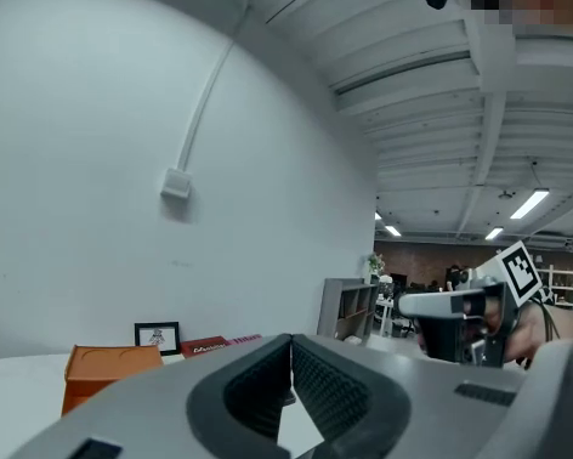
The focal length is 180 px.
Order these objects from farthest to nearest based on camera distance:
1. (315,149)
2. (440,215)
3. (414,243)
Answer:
(414,243), (440,215), (315,149)

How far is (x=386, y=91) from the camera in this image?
113.4 centimetres

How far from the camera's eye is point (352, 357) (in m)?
0.068

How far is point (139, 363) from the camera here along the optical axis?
317mm

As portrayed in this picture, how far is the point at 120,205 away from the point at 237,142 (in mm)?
520

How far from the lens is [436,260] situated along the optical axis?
14.432 feet

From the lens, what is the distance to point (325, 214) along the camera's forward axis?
1.239 m

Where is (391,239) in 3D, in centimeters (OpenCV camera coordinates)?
(313.6, 26.7, 506.5)

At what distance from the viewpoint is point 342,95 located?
4.593 feet

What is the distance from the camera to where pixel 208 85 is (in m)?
0.642

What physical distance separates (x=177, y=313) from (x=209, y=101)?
0.845 metres

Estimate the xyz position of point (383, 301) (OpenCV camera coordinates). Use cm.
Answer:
(191.0, 139.3, 320.2)

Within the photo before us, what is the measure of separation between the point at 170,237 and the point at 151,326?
1.025ft

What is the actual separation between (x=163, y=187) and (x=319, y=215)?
2.972ft

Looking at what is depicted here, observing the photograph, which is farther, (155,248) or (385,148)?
(385,148)

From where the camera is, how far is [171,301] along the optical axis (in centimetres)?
55.0

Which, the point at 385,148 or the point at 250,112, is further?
the point at 385,148

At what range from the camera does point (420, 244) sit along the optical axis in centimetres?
472.6

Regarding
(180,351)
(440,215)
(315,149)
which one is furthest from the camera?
(440,215)

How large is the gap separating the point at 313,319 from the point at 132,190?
1.200m

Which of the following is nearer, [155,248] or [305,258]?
[155,248]

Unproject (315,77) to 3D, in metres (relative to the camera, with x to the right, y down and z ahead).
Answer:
(0.221, -1.185, 1.213)

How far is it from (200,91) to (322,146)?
0.846m
